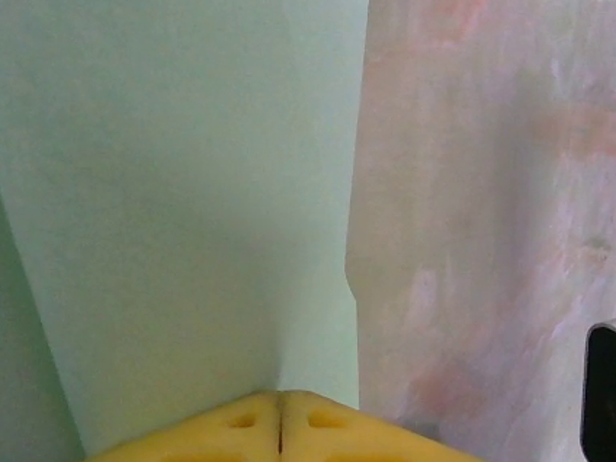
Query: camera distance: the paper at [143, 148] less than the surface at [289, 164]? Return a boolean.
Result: True
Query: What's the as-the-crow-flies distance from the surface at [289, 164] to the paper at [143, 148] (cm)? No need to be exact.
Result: 3
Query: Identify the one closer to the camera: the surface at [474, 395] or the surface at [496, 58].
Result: surface at [496, 58]
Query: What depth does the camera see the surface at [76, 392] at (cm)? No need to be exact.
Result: 7
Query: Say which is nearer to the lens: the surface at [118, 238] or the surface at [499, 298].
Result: surface at [118, 238]
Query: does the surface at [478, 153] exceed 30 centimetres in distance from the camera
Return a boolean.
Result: False
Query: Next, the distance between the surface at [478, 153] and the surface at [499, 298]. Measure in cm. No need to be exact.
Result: 5
